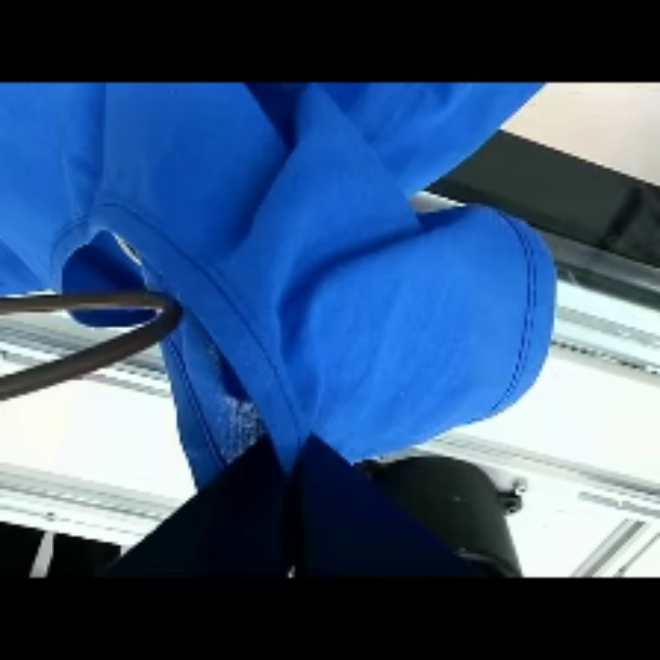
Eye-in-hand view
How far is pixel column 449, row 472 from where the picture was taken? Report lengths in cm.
43.6 cm.
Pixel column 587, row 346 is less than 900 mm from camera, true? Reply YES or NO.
YES.
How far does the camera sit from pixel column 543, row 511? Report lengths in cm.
47.9 cm.
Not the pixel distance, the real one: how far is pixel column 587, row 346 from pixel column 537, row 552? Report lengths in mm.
194 mm.
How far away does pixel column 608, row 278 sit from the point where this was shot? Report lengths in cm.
37.0 cm.
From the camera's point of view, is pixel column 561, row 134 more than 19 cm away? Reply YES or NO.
YES.
